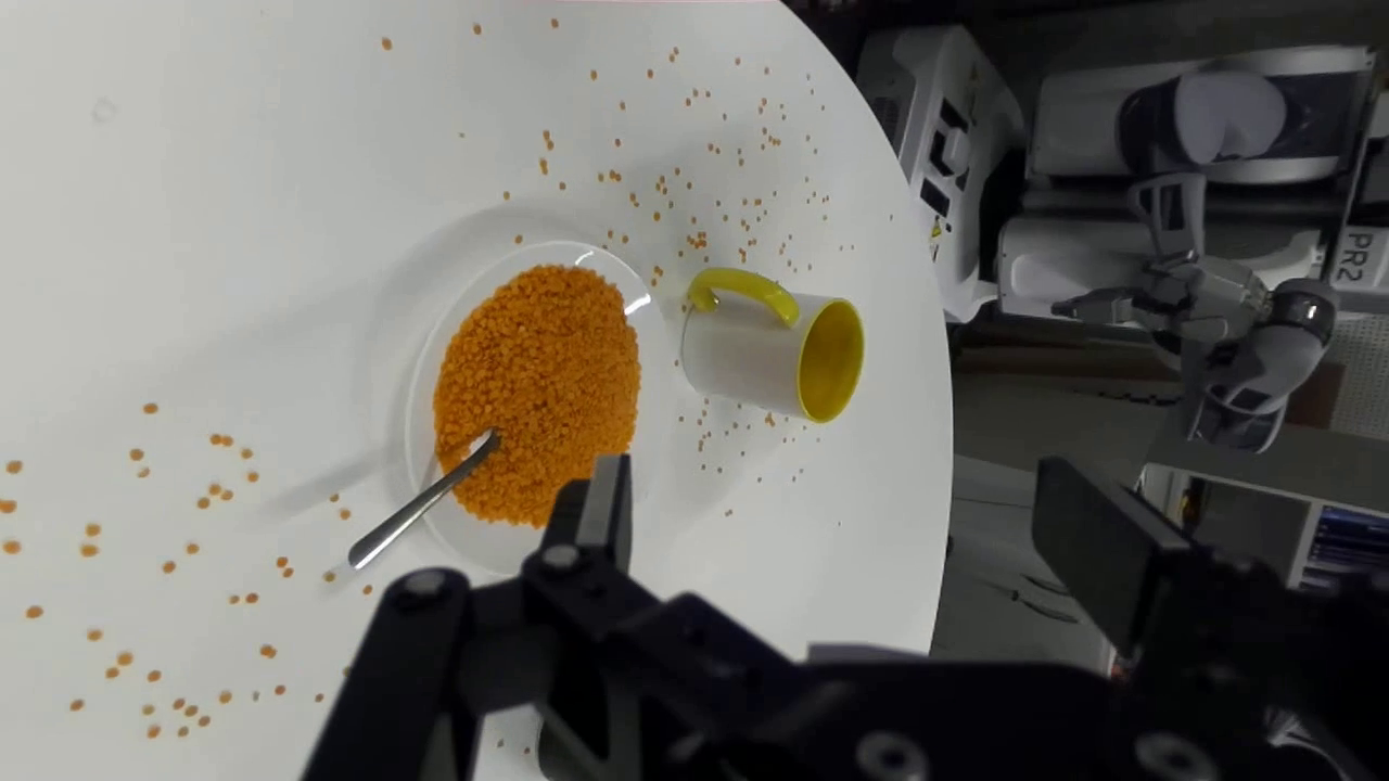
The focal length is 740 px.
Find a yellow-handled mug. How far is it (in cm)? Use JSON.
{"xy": [774, 340], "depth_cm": 45.6}
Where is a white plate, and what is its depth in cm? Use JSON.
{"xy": [494, 546], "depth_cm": 40.0}
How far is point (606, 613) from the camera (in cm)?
10.0
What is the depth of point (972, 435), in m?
2.48
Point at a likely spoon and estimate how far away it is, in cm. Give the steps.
Location: (378, 538)
Endpoints: (349, 564), (499, 435)
Size in the image = √((499 - 349)² + (564 - 435)²) = 198 px
Actual size ≈ 9.3 cm
Distance = focal length · actual size / size in the image = 740 · 9.3 / 198 = 34.8 cm
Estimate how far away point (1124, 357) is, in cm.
250.7
